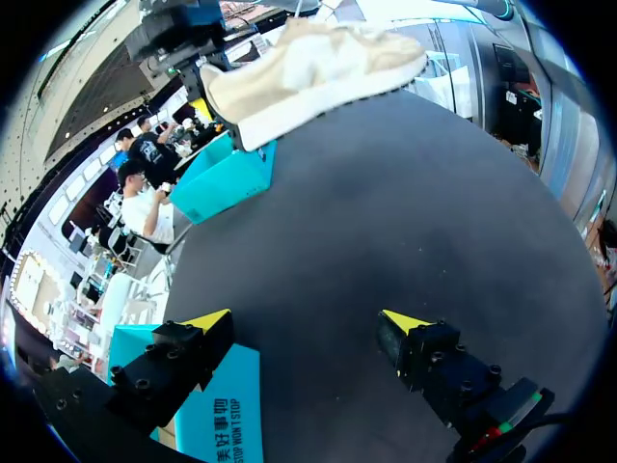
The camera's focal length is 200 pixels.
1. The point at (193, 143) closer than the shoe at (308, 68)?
No
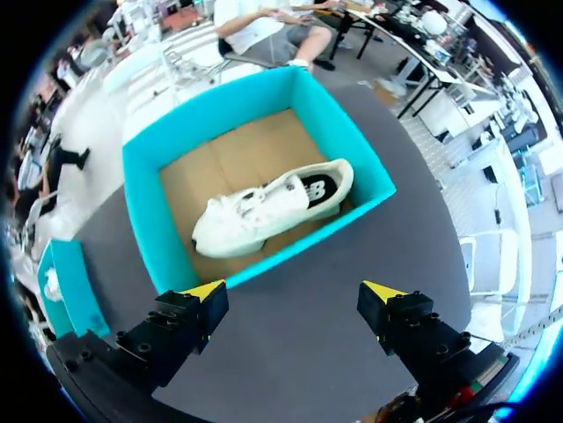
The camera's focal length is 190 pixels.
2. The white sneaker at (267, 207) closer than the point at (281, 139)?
Yes
